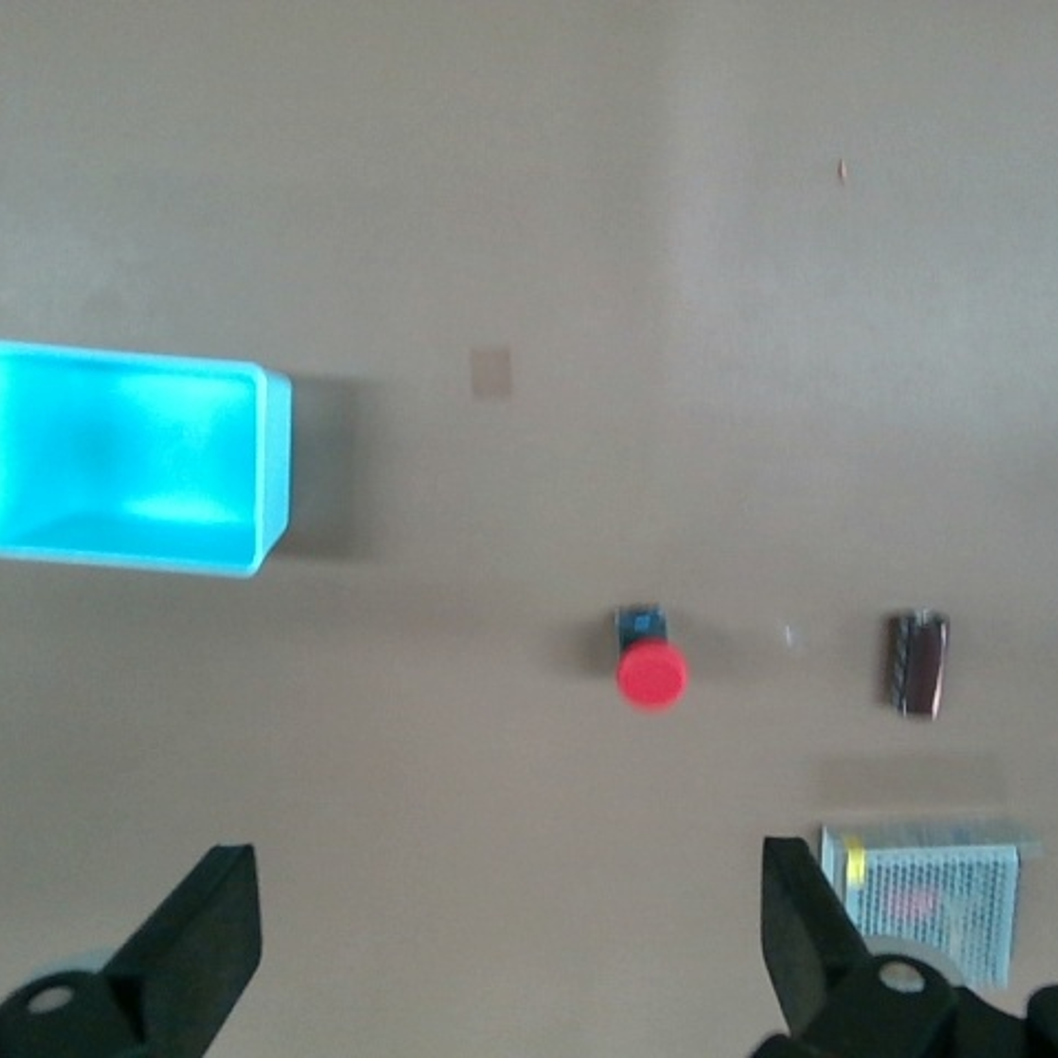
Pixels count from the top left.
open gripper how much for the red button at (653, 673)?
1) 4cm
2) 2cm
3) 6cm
1)

